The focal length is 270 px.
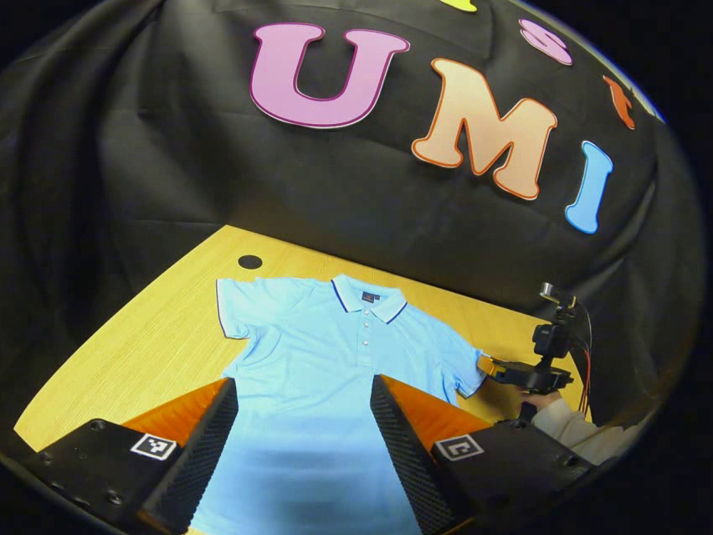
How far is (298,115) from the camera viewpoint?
45.2 centimetres

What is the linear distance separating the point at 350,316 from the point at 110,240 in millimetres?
715

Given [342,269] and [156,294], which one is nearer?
[156,294]

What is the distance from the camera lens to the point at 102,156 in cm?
39.5

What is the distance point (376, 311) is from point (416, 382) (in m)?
0.178

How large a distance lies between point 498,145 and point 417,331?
47.4cm

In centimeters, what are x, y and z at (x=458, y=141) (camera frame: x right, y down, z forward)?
(22.1, -29.0, 47.1)

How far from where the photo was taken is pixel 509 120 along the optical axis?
16.69 inches

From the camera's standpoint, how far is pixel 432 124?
17.88 inches

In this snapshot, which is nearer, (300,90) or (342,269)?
(300,90)

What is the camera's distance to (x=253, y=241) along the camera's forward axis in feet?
1.977

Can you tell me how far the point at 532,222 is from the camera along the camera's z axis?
543 mm

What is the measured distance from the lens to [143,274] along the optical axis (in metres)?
0.624

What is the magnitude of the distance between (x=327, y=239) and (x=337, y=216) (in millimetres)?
69

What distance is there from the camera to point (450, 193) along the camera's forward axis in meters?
0.538

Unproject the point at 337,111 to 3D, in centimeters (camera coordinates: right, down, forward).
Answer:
(-2.2, -34.9, 44.7)

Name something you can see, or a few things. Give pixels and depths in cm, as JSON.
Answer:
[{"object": "light blue short-sleeved polo shirt", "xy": [317, 376], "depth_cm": 34.5}, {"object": "yellow wood-grain tabletop", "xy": [150, 342], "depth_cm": 28.3}]
